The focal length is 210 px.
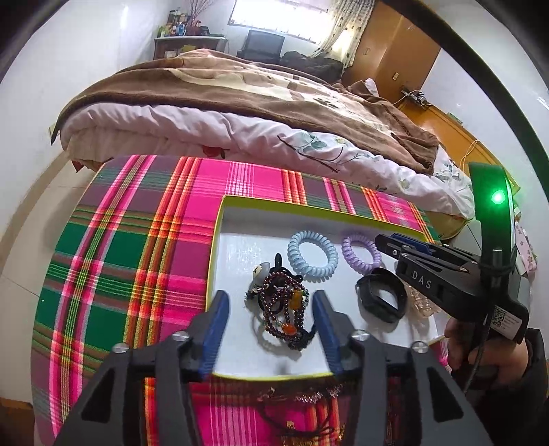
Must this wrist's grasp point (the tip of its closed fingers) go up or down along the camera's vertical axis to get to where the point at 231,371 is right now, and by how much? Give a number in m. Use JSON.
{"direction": "down", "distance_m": 0.060}

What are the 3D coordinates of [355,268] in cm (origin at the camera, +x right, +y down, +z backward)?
(9.0, 3.1, -21.5)

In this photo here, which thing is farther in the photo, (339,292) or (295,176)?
(295,176)

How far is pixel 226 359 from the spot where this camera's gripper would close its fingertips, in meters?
0.062

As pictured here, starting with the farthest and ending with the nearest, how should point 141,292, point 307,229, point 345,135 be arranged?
1. point 345,135
2. point 307,229
3. point 141,292

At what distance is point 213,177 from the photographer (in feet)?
0.805

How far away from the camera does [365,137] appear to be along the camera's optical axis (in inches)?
28.58

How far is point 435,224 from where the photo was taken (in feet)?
2.497

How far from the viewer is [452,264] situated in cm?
11.7

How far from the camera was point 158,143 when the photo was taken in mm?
457

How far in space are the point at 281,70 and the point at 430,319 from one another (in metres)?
1.856

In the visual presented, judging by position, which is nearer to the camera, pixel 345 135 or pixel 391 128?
pixel 345 135

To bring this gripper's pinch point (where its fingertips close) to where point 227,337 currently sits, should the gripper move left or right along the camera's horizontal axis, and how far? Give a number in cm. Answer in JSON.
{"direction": "left", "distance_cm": 3.3}

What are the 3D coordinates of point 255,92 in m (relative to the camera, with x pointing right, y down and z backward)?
(-0.064, -0.565, -0.662)

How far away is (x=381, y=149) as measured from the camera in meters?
0.688

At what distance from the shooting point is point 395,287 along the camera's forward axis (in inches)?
8.24

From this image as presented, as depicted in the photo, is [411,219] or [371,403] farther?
[411,219]

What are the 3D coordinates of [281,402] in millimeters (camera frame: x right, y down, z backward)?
(7, 122, -124)

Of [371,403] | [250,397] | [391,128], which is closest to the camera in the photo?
[371,403]

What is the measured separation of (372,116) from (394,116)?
0.207 metres

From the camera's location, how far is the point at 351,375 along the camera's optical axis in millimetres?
63

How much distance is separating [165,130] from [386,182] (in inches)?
25.66

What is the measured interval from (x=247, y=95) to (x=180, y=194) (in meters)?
0.599

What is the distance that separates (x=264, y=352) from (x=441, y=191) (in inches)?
37.44

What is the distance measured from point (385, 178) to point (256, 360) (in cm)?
63.8

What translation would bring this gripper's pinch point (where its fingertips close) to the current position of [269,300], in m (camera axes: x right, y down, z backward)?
(-0.002, 0.011, -0.023)

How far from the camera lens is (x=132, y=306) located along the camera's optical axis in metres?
0.135
